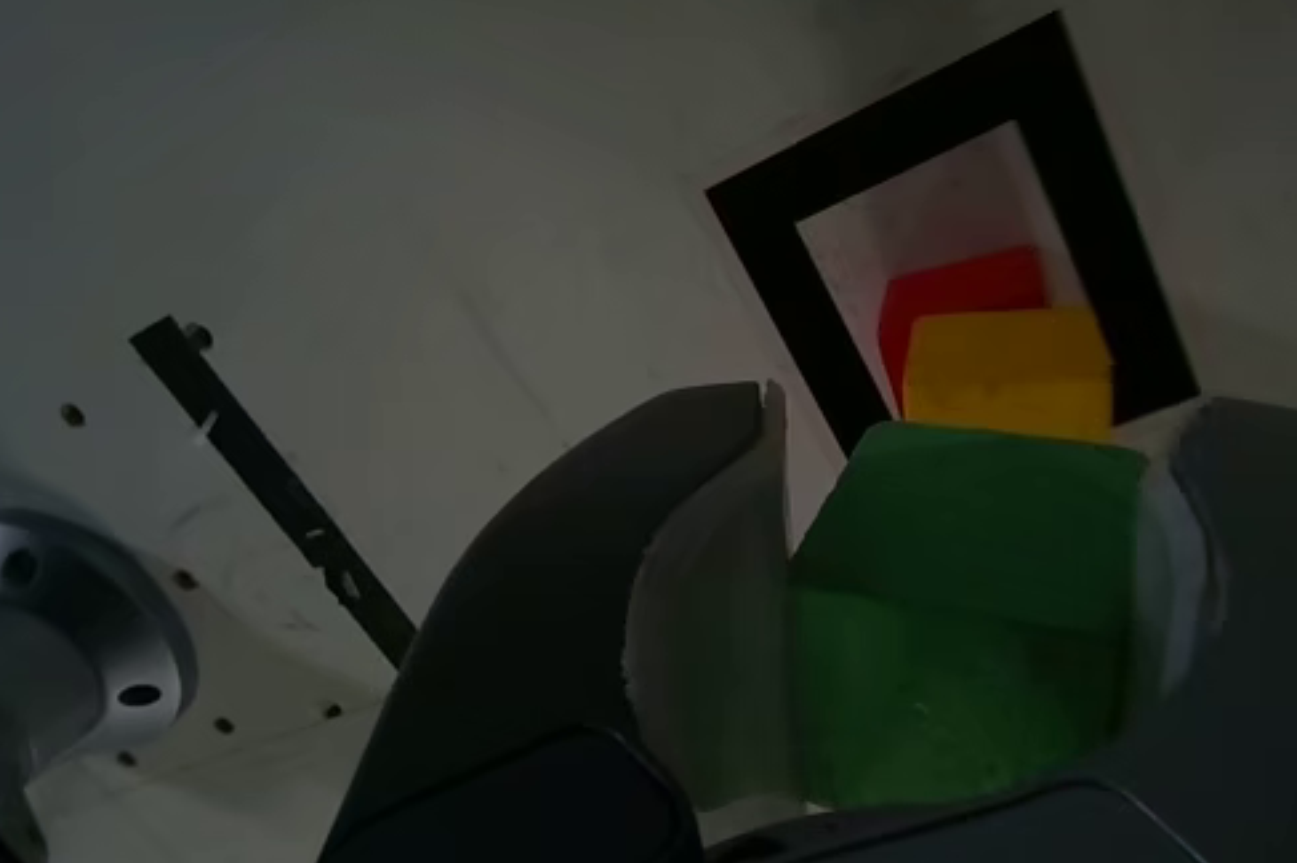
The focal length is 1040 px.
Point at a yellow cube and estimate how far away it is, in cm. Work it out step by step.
Location: (994, 371)
Endpoints: (909, 357), (1110, 377)
Size in the image = sqrt((1110 - 909)**2 + (377 - 357)**2) = 202 px
Actual size ~ 4.0 cm
Depth = focal length * actual size / size in the image = 1040 * 4.0 / 202 = 20.6 cm
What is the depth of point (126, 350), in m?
0.328
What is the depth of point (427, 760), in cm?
7.2
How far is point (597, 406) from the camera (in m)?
0.311
